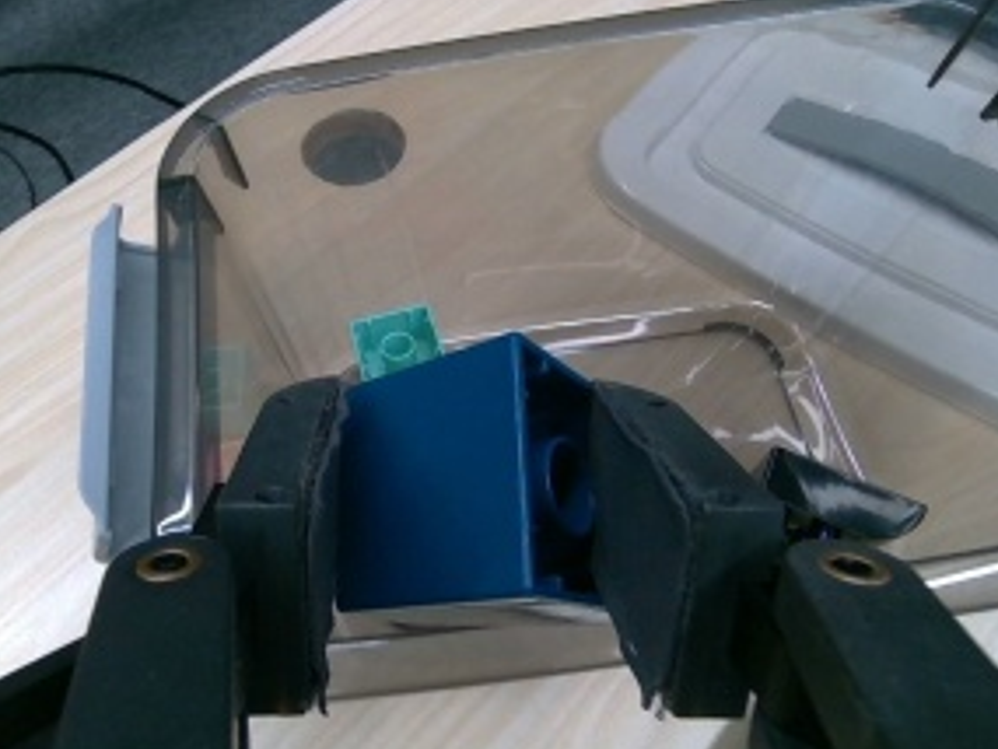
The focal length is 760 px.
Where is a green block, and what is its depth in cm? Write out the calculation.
Location: (393, 337)
Endpoints: (354, 352), (432, 329)
Size in the image = √((432 - 354)² + (352 - 329)²) = 81 px
Actual size ≈ 3.1 cm
Depth = focal length × actual size / size in the image = 760 × 3.1 / 81 = 29.1 cm
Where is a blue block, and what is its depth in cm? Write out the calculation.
Location: (467, 484)
Endpoints: (461, 352), (465, 600)
Size in the image = √((465 - 461)² + (600 - 352)²) = 248 px
Actual size ≈ 3.1 cm
Depth = focal length × actual size / size in the image = 760 × 3.1 / 248 = 9.5 cm
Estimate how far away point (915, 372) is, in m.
0.291
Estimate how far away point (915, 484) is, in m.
0.276
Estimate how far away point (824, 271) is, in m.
0.309
